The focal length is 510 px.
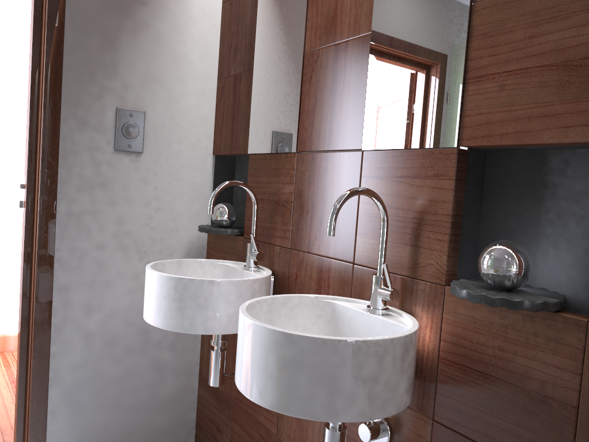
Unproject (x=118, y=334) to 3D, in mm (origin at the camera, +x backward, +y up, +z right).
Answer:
(-2025, -449, -698)

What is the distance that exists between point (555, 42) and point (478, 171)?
0.33 metres

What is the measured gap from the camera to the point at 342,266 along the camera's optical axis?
4.83 feet

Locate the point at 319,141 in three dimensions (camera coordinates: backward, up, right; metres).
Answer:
(-1.58, 0.25, 0.08)

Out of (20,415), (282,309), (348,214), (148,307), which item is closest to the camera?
(282,309)

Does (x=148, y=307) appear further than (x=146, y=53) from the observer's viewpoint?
No

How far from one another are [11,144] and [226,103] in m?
1.79

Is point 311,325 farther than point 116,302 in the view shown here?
No

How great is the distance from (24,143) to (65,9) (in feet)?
5.38

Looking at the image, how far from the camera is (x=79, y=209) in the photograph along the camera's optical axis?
1.90m

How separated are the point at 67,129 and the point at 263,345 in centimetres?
125

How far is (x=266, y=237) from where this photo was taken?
182 centimetres

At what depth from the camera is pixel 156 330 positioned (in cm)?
211

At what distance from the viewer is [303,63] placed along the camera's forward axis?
5.42 ft

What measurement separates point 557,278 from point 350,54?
0.82 m

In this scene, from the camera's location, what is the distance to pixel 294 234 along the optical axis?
1672 millimetres

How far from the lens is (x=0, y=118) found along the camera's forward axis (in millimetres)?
3090

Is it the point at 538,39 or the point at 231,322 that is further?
the point at 231,322

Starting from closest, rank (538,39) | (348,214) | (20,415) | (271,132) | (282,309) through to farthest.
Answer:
1. (538,39)
2. (282,309)
3. (348,214)
4. (271,132)
5. (20,415)

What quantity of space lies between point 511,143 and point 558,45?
0.65 ft

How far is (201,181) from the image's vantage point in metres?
2.17

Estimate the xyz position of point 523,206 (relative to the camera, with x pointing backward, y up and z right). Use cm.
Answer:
(-115, 3, 51)

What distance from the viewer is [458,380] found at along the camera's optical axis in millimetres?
1141
